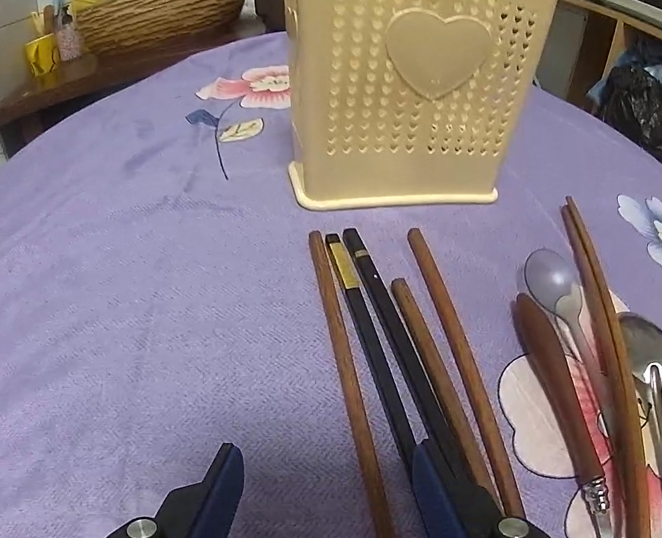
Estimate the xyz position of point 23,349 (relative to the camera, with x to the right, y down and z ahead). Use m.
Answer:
(-0.148, 0.031, 0.155)

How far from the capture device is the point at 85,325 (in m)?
0.17

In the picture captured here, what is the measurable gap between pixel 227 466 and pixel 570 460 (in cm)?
12.8

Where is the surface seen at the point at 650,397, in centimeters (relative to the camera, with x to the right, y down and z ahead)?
(15.9, 5.4, 15.0)

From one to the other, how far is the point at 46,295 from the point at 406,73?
0.22 m

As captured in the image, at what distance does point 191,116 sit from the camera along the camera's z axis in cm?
34.3

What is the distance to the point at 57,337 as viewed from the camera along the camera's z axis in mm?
161

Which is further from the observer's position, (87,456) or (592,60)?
(592,60)

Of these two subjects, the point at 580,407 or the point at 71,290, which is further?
the point at 71,290

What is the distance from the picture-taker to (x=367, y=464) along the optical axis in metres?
0.13

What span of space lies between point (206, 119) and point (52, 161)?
0.15 meters

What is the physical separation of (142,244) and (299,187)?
0.320ft

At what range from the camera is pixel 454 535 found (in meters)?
0.07

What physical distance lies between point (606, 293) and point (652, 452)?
0.09 m

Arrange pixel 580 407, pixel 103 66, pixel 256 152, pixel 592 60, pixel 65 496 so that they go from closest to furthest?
pixel 65 496 → pixel 580 407 → pixel 256 152 → pixel 103 66 → pixel 592 60

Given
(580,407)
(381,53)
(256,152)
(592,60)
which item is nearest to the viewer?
(580,407)

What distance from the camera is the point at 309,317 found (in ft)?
0.58

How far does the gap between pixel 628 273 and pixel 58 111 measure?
0.94m

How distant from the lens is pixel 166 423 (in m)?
0.14

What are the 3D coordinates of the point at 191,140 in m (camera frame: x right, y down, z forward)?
(-0.110, -0.107, 0.308)

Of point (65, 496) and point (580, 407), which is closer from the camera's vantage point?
point (65, 496)

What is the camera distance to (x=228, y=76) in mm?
450

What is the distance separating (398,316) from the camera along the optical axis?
6.81 inches
